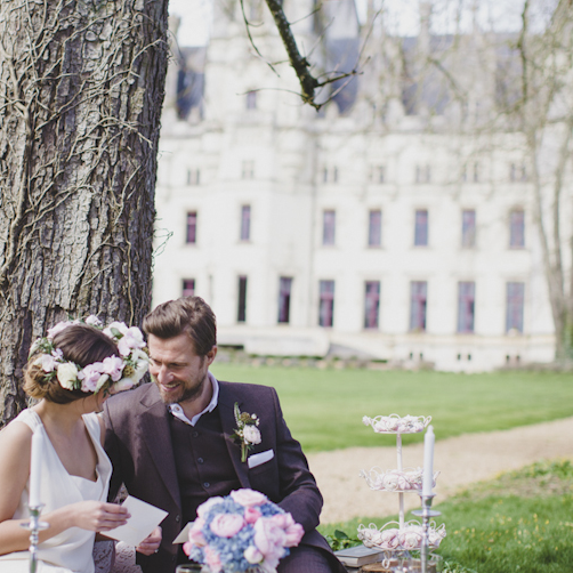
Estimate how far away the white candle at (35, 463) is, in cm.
249.4
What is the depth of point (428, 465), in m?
2.693
